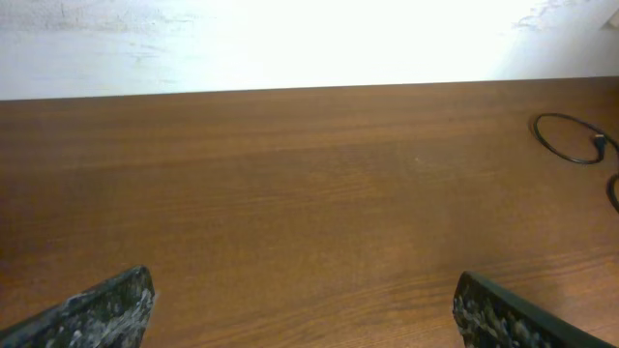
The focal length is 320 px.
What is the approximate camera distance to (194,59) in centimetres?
50.7

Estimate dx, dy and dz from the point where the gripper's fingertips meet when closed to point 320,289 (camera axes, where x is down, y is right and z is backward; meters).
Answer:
(0.108, 0.014, -0.291)

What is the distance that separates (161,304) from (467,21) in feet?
2.17

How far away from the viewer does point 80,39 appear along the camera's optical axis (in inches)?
17.38

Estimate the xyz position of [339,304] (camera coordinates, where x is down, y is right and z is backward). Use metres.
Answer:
(0.157, 0.036, -0.379)

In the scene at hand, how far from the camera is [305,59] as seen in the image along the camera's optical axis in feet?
1.82

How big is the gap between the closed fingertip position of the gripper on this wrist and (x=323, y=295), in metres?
0.31

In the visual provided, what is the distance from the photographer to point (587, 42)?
687 millimetres

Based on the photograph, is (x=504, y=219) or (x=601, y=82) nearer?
(x=504, y=219)

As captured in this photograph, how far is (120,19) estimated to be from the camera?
43.4cm

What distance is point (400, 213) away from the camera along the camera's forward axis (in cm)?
46.9

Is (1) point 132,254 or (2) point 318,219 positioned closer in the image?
(1) point 132,254

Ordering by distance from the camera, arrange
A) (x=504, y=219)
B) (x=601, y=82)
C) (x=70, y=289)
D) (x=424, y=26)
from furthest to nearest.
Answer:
(x=601, y=82), (x=424, y=26), (x=504, y=219), (x=70, y=289)

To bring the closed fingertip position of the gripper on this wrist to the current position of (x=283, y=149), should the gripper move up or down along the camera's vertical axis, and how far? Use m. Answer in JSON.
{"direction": "up", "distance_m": 0.075}

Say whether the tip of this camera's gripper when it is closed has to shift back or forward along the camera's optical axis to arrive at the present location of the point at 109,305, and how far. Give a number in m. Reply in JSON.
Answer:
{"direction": "back", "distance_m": 0.022}

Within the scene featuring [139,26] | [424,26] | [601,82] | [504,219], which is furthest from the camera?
[601,82]

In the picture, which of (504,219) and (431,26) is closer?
(504,219)

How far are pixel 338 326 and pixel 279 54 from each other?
1.403ft

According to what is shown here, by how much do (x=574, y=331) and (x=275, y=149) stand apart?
0.46 metres

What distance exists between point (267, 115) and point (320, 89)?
13.0 centimetres

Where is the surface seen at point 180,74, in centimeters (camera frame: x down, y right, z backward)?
(-16.7, -21.8, -52.3)

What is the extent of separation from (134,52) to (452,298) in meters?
0.57

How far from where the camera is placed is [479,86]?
0.70m

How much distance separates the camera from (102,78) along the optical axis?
1.628ft

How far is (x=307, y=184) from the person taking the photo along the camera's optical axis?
1.560ft

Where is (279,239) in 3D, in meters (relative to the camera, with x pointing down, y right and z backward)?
(0.086, -0.041, -0.417)

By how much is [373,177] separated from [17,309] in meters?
0.47
